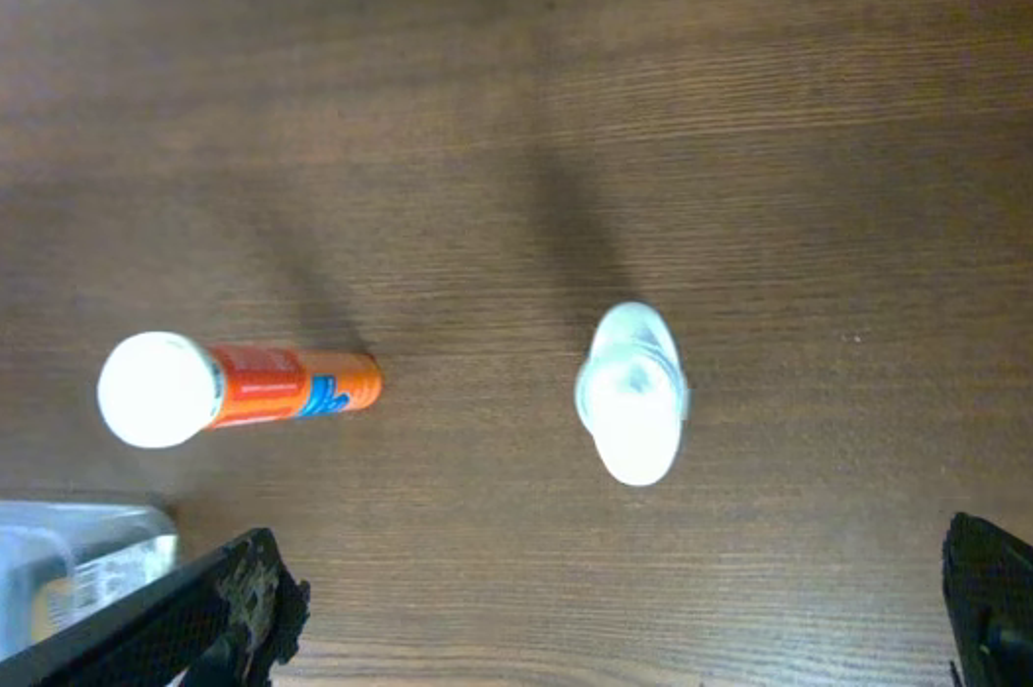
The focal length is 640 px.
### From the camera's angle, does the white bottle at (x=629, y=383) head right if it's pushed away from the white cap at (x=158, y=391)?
Yes

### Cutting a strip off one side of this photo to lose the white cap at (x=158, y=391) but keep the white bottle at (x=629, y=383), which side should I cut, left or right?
Left

